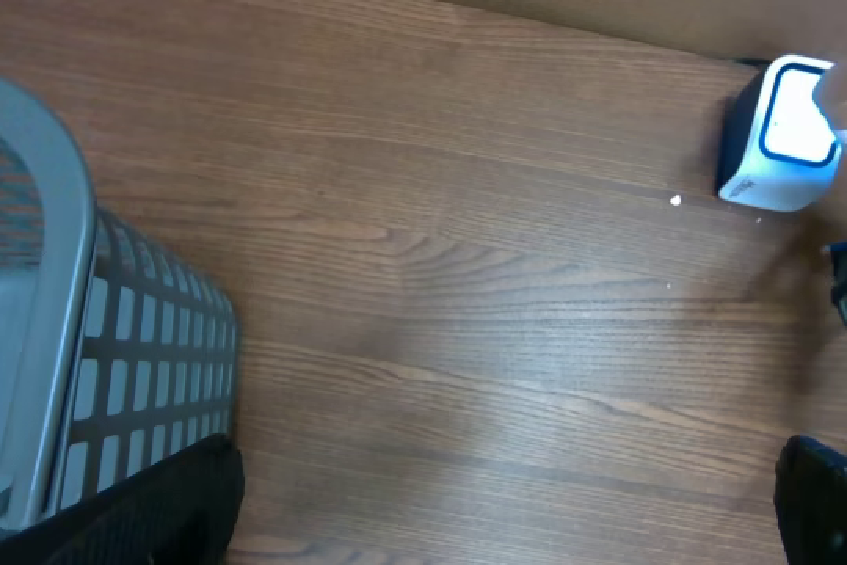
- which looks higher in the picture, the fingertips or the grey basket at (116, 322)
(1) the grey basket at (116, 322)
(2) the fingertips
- (1)
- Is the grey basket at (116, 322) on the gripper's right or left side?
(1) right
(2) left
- (2)
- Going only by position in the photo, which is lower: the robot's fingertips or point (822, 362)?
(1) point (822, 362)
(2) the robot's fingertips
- (2)
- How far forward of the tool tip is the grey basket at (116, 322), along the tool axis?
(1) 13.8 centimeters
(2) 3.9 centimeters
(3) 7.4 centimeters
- (1)
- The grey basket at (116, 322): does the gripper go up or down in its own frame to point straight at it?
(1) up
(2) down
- (2)
